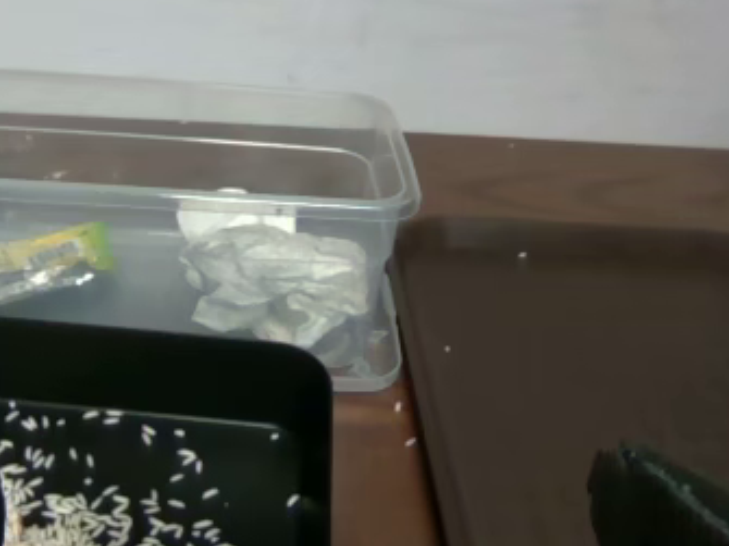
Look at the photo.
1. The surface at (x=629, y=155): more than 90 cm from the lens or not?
No.
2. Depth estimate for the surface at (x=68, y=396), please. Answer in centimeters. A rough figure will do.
Roughly 31 cm.
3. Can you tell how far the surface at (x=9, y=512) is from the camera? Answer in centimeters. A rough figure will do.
Roughly 27 cm.
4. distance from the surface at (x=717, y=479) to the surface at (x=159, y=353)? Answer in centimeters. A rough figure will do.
Roughly 25 cm.
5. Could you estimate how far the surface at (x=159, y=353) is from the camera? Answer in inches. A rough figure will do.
Roughly 12 in.
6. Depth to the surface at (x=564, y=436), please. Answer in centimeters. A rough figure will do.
Roughly 34 cm.
